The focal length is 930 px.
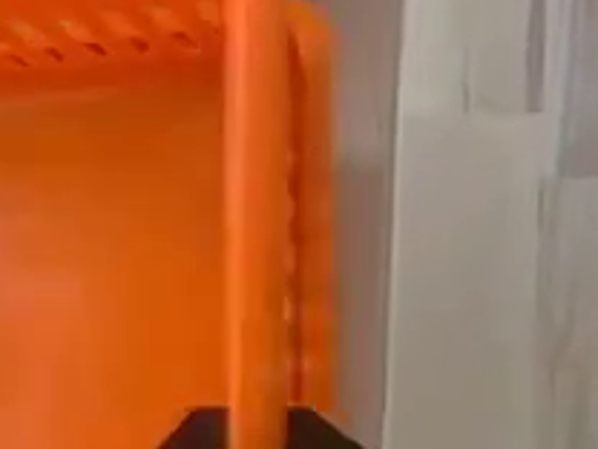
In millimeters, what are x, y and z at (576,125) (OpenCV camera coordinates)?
(92, -33, 331)

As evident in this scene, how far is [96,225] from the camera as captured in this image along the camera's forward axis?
16.3 centimetres

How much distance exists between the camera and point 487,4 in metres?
0.344

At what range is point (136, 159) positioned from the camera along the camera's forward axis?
0.162m

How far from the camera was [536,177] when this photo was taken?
33.2cm

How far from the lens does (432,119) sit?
34.2 centimetres

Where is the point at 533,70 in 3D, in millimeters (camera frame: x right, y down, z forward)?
(79, -52, 337)

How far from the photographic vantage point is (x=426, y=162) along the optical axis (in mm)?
340

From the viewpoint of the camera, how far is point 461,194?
336mm

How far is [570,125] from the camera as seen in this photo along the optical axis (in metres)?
0.332

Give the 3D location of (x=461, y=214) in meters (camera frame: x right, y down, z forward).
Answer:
(0.055, -0.003, 0.335)

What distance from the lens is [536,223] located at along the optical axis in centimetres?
32.9
